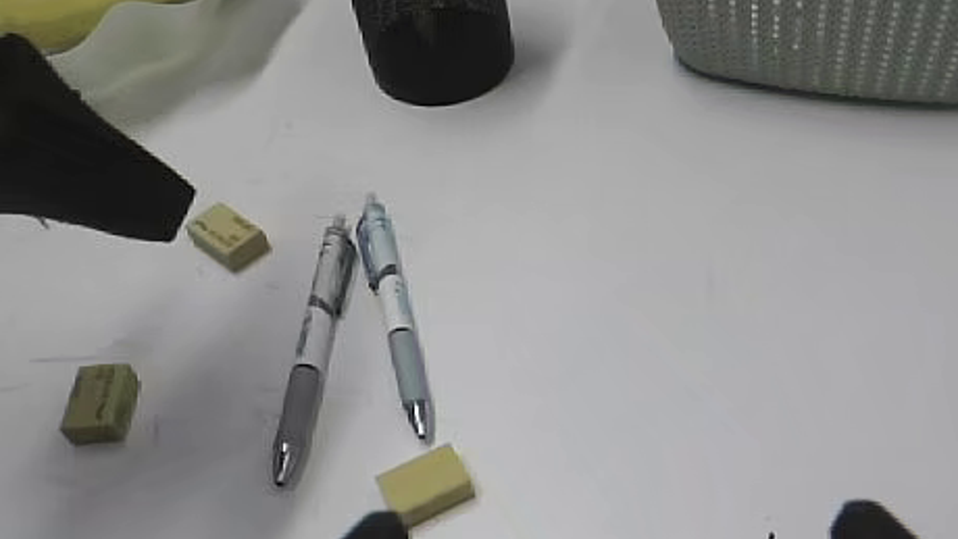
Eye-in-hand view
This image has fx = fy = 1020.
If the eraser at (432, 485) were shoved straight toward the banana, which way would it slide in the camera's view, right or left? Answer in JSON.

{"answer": "left"}

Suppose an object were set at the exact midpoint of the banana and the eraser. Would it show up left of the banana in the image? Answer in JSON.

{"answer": "no"}

